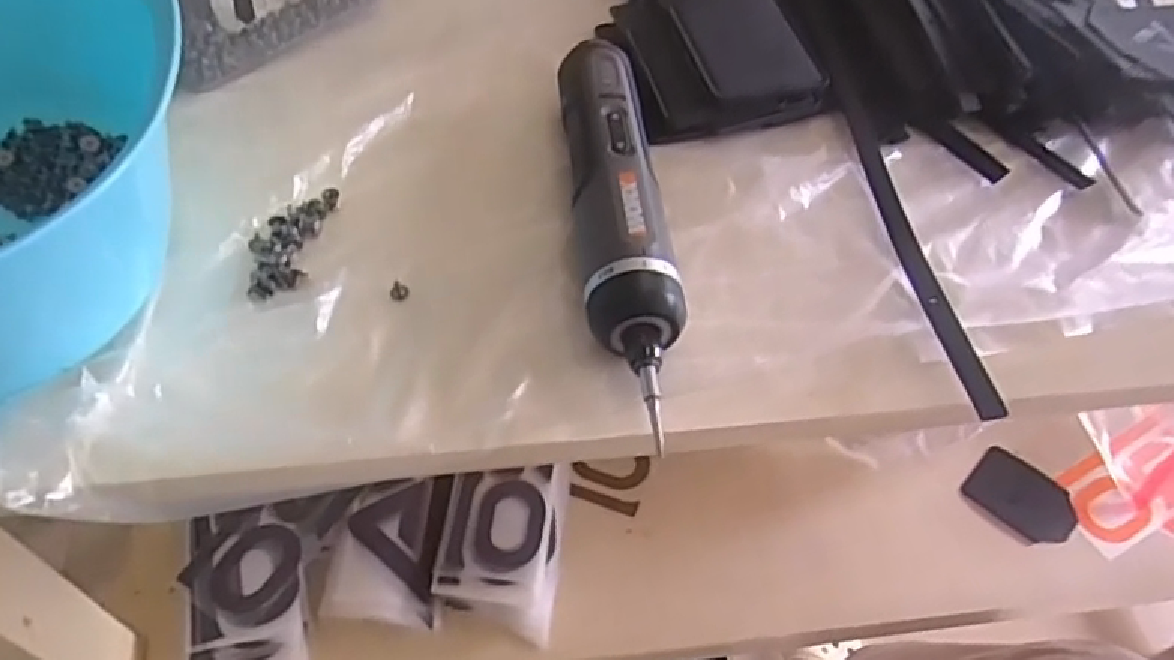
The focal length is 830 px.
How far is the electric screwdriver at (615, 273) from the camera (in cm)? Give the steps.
Opposite edges: (572, 49), (662, 454)
Actual span across the line of sight ≈ 17.1 cm
Span in pixels = √((662 − 572)² + (454 − 49)²) = 415 px
Depth = focal length × actual span / span in pixels = 830 × 17.1 / 415 = 34.2 cm
